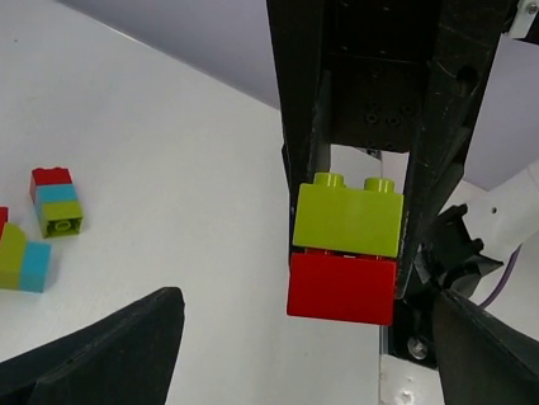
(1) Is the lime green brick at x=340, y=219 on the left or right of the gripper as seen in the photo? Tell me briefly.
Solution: For alignment with the lime green brick at x=340, y=219, the direction of travel is right.
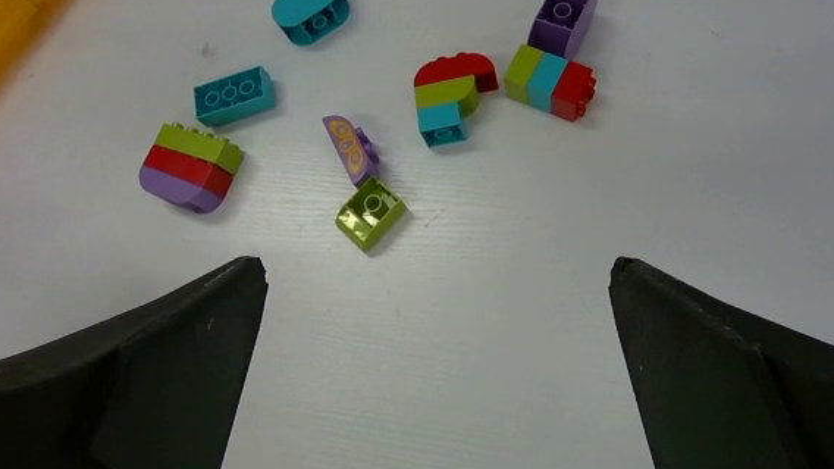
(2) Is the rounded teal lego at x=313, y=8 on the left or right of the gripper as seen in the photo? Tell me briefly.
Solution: For alignment with the rounded teal lego at x=313, y=8, the direction of travel is left.
